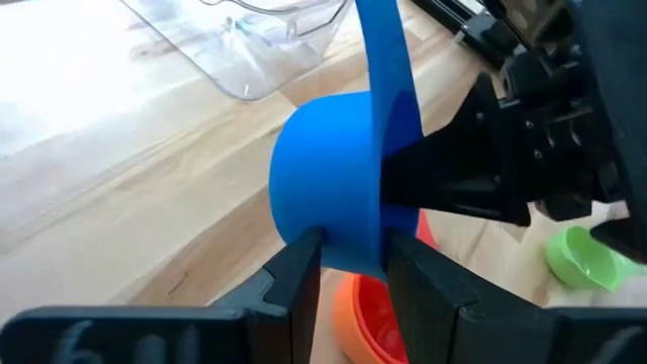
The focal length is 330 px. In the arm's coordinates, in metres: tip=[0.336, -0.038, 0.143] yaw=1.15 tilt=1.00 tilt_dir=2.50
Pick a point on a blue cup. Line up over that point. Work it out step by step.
Blue cup: at (329, 197)
Going straight down, the gripper lands at: (355, 241)
Offset right in the picture ~ -0.012 m
Offset up in the picture ~ 0.011 m
Picture right, in the arm's axes = (cos(yaw), sin(yaw)) = (cos(1.15), sin(1.15)) = (0.408, 0.913)
Picture up, in the arm's axes = (-sin(yaw), cos(yaw)) = (-0.913, 0.408)
Move = offset right * picture right + offset up * picture up = -0.012 * (0.408, 0.913) + 0.011 * (-0.913, 0.408) = (-0.015, -0.006) m
Target = tip + move = (0.336, -0.038) + (-0.015, -0.006) = (0.321, -0.044) m
Distance to move = sqrt((-0.015)**2 + (-0.006)**2) = 0.016 m
Lined up to begin with (within 0.02 m)? 0.016 < 0.02, so yes
